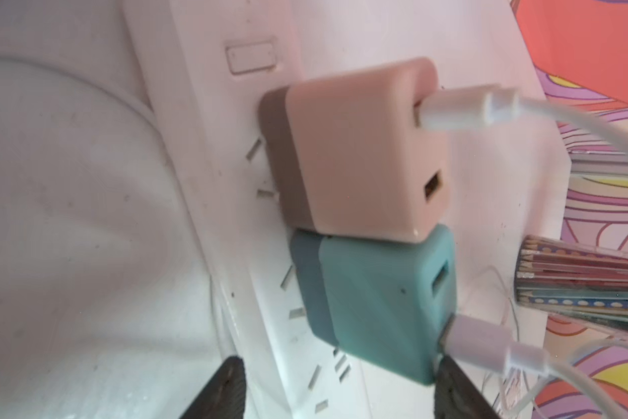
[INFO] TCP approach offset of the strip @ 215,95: 1.2 inches
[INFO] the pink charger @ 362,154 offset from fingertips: right: 0.3 inches, up: 2.3 inches, forward: 0.5 inches
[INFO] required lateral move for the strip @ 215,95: left
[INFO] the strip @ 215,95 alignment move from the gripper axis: left: 1.3 inches, up: 2.6 inches
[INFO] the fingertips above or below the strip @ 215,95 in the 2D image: below
